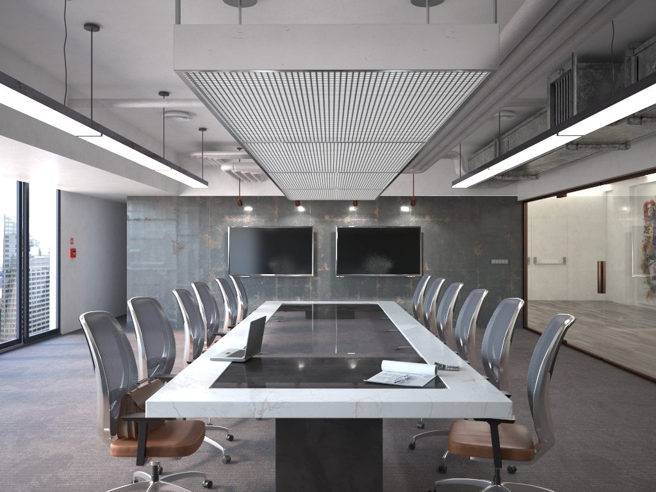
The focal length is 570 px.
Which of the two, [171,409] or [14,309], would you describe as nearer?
[171,409]

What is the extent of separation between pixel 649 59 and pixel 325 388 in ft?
12.6

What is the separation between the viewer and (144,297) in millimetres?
4433

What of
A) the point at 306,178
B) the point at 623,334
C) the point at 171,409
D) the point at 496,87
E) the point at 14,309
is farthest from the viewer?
the point at 14,309

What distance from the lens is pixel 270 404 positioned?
9.64 feet

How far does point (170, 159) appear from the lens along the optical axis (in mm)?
10361

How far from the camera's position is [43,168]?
7106mm

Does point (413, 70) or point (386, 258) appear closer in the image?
point (413, 70)

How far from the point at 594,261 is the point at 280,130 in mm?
5950

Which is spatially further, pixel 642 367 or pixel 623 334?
pixel 623 334

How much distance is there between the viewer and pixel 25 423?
16.4 feet

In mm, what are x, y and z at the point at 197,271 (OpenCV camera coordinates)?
(-2503, 486, 10909)

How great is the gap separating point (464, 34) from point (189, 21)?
113 inches

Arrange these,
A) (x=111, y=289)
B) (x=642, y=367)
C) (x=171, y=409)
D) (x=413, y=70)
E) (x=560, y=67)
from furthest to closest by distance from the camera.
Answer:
(x=111, y=289) > (x=642, y=367) > (x=560, y=67) > (x=171, y=409) > (x=413, y=70)

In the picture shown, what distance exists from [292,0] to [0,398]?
192 inches

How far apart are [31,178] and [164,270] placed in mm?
3306

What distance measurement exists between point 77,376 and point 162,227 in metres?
4.52

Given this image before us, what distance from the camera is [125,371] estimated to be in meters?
3.40

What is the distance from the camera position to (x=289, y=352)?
14.2 ft

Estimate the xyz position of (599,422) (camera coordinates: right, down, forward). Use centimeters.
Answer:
(240, 156, 502)

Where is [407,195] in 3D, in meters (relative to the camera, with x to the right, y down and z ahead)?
(1.52, -0.96, 10.89)

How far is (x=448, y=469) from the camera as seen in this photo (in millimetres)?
3950

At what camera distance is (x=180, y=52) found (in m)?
2.39
